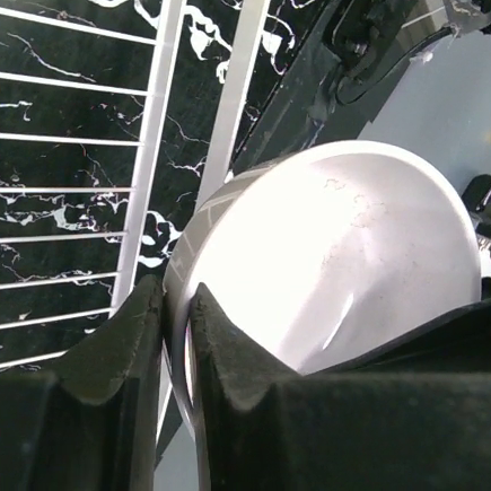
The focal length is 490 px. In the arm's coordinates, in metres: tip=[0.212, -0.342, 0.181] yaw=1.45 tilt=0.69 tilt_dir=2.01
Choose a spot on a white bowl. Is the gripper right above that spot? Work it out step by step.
White bowl: pixel (329, 243)
Going straight down, the gripper lands at: (5, 132)
Gap right in the picture ~ 0.062 m
Gap up in the picture ~ -0.004 m
Picture right, in the arm's axes = (cos(yaw), sin(yaw)) = (cos(1.45), sin(1.45)) = (0.121, 0.993)
Picture up, in the arm's axes = (-sin(yaw), cos(yaw)) = (-0.993, 0.121)
Move = gap right * picture right + gap up * picture up = 0.062 * (0.121, 0.993) + (-0.004) * (-0.993, 0.121) = (0.011, 0.061) m
New position = tip + move = (0.212, -0.342) + (0.011, 0.061) = (0.223, -0.281) m
Length of the move = sqrt(0.011**2 + 0.061**2) = 0.062 m
Lined up (within 0.02 m)? 0.062 >= 0.02, so no
